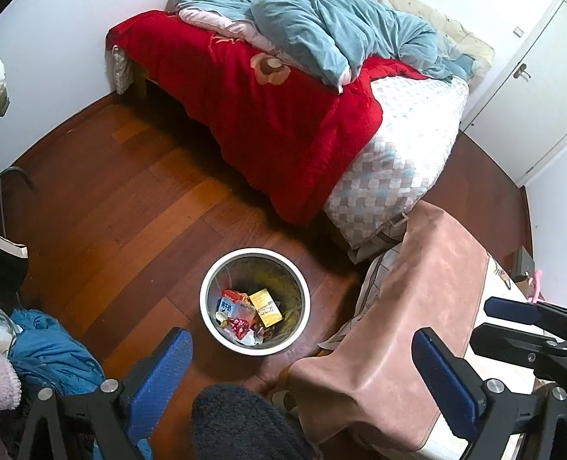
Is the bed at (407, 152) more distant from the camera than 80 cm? No.
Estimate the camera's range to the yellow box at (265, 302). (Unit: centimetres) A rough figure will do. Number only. 68
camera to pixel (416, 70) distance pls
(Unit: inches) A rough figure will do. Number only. 43
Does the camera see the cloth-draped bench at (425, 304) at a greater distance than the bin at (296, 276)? No.
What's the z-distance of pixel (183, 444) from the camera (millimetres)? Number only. 521
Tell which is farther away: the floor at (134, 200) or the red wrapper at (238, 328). floor
